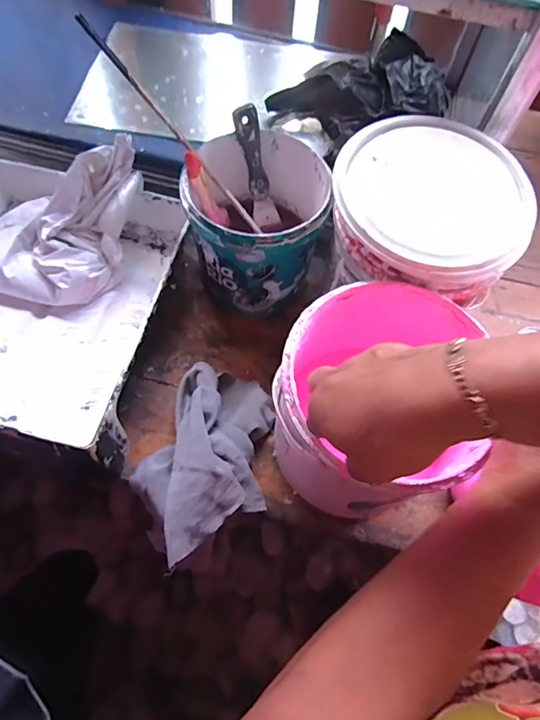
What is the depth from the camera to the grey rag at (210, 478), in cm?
48.7
